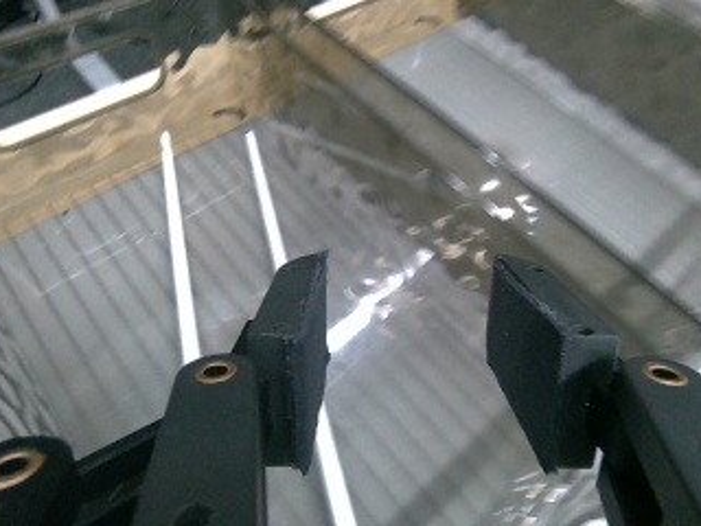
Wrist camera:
[request] Guess how far point column 419, row 494 is from the lens. (Unit: inches) Format: JSON
[reply] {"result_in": 7.1}
[request] From the camera, how far is point column 415, row 29, in inches? Format: JSON
[reply] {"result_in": 13.0}
[request] How much is the distance from point column 579, row 272 to point column 415, row 29, in inches? Format: JSON
[reply] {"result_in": 9.6}
[request] How far does the camera sit from point column 610, row 454, in inches? Format: JSON
[reply] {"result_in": 2.7}
[request] Between point column 579, row 272 and point column 612, row 101, which is nearer the lens? Format: JSON
[reply] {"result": "point column 579, row 272"}
[request] From this vantage point, how far off is point column 248, row 71, in inches? Format: JSON
[reply] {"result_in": 9.8}
[request] How far does the camera sit from point column 432, row 272, in inches? Format: JSON
[reply] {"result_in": 8.6}
[request] Calculate the distance from point column 610, row 454 to point column 248, row 71. (Unit: inches) Format: JSON
[reply] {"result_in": 9.5}
